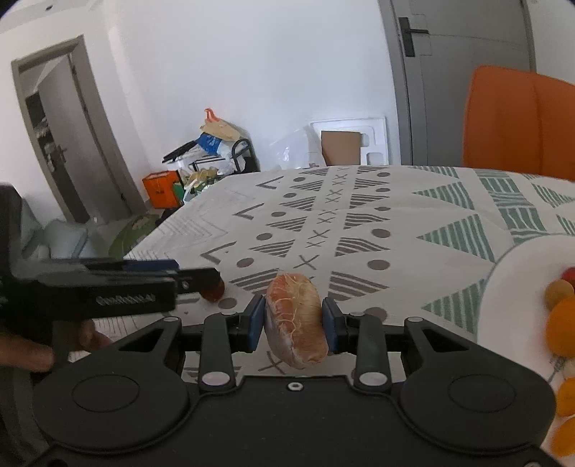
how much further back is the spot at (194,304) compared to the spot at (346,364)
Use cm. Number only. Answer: 7
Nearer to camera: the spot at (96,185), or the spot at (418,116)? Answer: spot at (418,116)
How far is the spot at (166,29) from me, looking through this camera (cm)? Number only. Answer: 138
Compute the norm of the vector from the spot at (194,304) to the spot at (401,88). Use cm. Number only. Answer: 150
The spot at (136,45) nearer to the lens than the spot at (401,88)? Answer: No
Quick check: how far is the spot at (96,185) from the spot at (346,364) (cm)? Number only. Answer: 311
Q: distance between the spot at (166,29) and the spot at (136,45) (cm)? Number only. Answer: 39
